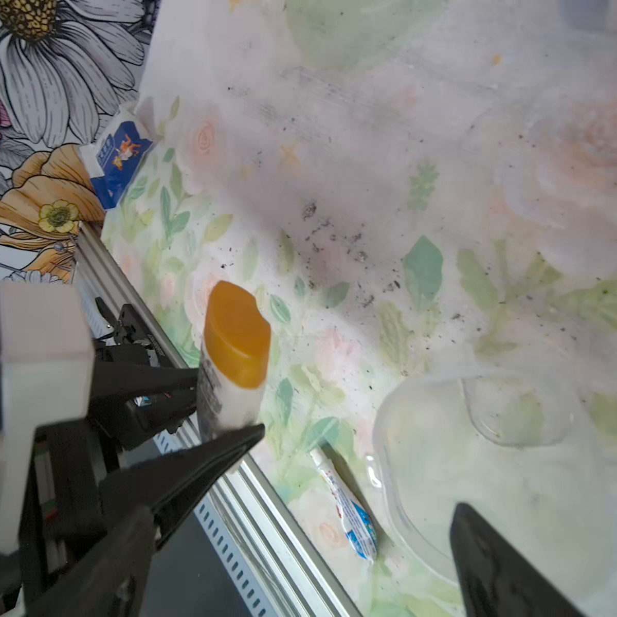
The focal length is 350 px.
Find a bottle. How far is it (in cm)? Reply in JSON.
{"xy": [235, 330], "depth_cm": 15.0}
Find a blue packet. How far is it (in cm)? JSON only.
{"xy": [111, 157], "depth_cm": 48.9}
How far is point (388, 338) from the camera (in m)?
0.29
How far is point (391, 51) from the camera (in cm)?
27.7
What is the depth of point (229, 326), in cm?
15.0
